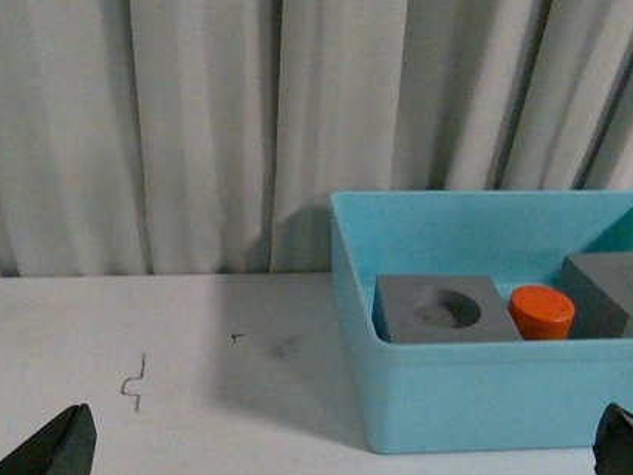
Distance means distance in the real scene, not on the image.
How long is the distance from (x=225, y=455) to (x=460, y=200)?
0.322 metres

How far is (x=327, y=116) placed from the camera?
54.5cm

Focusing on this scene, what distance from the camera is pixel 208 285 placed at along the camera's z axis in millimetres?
615

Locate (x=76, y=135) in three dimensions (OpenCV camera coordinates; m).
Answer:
(-0.211, -0.090, 0.537)

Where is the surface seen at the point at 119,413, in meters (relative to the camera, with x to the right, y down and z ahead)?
(-0.149, 0.133, 0.451)

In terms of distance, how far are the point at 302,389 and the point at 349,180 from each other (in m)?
0.206

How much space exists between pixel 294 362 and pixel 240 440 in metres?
0.096

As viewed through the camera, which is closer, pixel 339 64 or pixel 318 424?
pixel 318 424

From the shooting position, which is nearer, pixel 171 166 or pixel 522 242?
pixel 171 166

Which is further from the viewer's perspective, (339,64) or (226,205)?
(226,205)

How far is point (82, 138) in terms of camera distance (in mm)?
540

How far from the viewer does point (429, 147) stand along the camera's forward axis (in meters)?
0.600

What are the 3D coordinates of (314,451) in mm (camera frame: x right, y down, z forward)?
(-1, 151, 430)

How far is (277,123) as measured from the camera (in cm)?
55.6

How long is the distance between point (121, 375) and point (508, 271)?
0.388 metres

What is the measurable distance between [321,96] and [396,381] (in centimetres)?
26.1

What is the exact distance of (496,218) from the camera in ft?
1.984

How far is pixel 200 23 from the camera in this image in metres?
0.499

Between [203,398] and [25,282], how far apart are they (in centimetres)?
26.0

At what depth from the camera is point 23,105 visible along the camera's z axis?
0.513 meters

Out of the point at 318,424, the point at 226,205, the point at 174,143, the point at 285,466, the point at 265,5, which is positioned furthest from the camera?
the point at 226,205

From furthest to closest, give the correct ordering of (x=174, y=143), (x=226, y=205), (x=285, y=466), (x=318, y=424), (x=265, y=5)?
(x=226, y=205) > (x=174, y=143) > (x=265, y=5) > (x=318, y=424) > (x=285, y=466)

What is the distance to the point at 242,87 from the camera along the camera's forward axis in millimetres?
536
